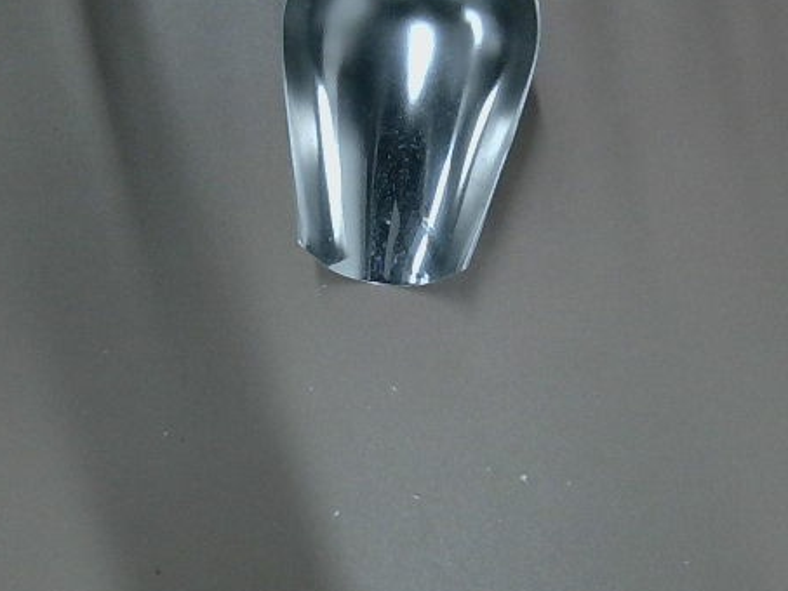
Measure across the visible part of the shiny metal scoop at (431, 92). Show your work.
Actual size ≈ 9.4 cm
Opposite edges: (284, 92), (529, 92)
Size in pixels = 529 − 284 = 245 px
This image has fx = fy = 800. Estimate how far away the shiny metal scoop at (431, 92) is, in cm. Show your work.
Distance = focal length × actual size / size in pixels = 800 × 9.4 / 245 = 30.7 cm
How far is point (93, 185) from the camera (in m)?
0.34
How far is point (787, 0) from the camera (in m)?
0.33
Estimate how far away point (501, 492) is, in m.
0.35
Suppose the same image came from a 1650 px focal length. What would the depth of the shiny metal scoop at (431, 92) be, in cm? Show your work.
Distance = focal length × actual size / size in pixels = 1650 × 9.4 / 245 = 63.3 cm
